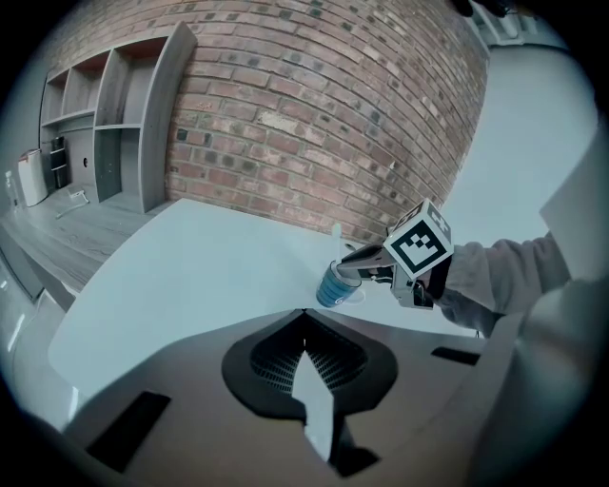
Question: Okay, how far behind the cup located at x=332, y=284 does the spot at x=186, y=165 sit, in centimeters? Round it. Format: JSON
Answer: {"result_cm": 12}

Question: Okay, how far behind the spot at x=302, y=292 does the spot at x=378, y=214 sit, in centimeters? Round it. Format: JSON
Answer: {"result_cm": 30}

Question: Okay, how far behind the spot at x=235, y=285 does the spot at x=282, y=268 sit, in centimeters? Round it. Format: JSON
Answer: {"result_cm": 9}

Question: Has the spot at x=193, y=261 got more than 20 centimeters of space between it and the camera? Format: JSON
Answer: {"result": true}

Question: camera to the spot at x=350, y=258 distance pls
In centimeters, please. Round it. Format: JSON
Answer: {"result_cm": 27}

